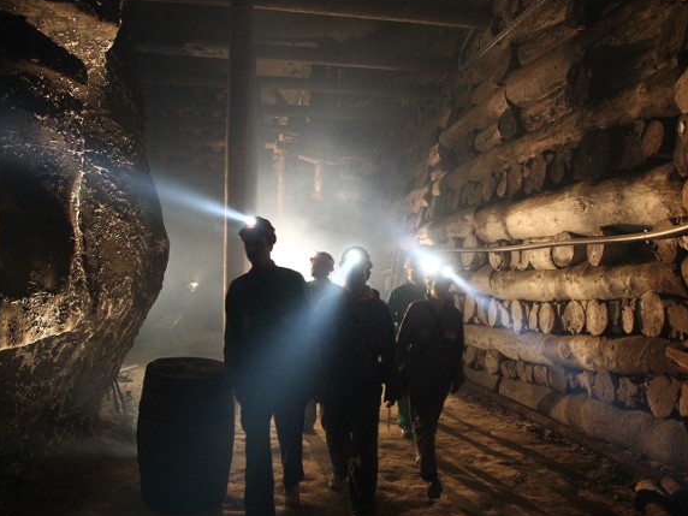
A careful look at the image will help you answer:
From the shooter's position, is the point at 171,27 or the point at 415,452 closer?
the point at 415,452

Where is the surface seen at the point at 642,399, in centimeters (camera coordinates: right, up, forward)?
(284, -135, 478)

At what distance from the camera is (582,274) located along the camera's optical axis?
5462 millimetres

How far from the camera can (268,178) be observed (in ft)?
78.5

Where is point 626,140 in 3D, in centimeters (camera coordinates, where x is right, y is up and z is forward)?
(285, 119, 512)

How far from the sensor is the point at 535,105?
6953 millimetres

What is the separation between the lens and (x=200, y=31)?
989 centimetres

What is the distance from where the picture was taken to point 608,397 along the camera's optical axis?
516 centimetres

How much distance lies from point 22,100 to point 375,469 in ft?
12.3

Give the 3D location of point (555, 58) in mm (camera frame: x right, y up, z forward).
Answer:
(2644, 2505, 6350)

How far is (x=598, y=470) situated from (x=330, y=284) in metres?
3.15

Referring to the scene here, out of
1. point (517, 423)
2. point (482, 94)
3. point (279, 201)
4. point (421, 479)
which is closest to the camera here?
point (421, 479)

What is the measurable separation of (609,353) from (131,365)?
877cm

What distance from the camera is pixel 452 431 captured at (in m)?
6.08

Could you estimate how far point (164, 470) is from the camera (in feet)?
12.1

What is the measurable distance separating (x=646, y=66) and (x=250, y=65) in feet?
17.8

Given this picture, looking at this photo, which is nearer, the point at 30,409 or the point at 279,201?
the point at 30,409

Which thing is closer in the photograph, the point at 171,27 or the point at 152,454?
the point at 152,454

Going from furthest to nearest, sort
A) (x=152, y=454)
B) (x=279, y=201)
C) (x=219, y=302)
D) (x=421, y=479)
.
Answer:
(x=279, y=201)
(x=219, y=302)
(x=421, y=479)
(x=152, y=454)

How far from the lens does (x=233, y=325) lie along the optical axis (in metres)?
3.45

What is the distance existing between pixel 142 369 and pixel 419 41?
8780mm

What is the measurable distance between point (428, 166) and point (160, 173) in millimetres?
9849

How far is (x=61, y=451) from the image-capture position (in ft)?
14.5
